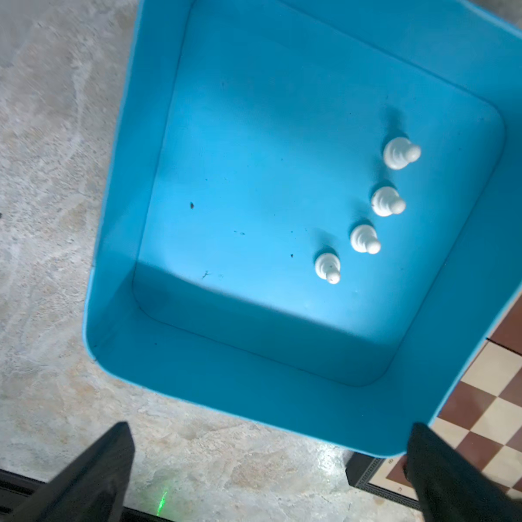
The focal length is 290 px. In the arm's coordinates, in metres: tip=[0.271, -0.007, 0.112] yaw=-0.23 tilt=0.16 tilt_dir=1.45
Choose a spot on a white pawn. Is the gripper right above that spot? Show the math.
White pawn: at (401, 153)
Spot straight below the gripper: (269, 299)
Error right in the image: about 0.068 m
Error up in the image: about 0.085 m
Image right, in the arm's axes = (cos(yaw), sin(yaw)) = (cos(-0.23), sin(-0.23)) = (0.974, -0.228)
Image up, in the arm's axes = (-sin(yaw), cos(yaw)) = (0.228, 0.974)
Move = error right * image right + error up * image up = 0.068 * (0.974, -0.228) + 0.085 * (0.228, 0.974) = (0.086, 0.067) m
Goal = tip + move = (0.271, -0.007) + (0.086, 0.067) = (0.357, 0.060) m
Length of the move = sqrt(0.086^2 + 0.067^2) = 0.109 m
Lined up (within 0.02 m)? 0.109 >= 0.02, so no
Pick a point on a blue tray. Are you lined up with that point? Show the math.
Blue tray: at (271, 91)
Spot straight below the gripper: (269, 299)
Error right in the image: about 0.001 m
Error up in the image: about 0.114 m
Image right, in the arm's axes = (cos(yaw), sin(yaw)) = (cos(-0.23), sin(-0.23)) = (0.974, -0.228)
Image up, in the arm's axes = (-sin(yaw), cos(yaw)) = (0.228, 0.974)
Move = error right * image right + error up * image up = 0.001 * (0.974, -0.228) + 0.114 * (0.228, 0.974) = (0.027, 0.111) m
Goal = tip + move = (0.271, -0.007) + (0.027, 0.111) = (0.298, 0.104) m
Length of the move = sqrt(0.027^2 + 0.111^2) = 0.114 m
Lined up (within 0.02 m)? 0.114 >= 0.02, so no
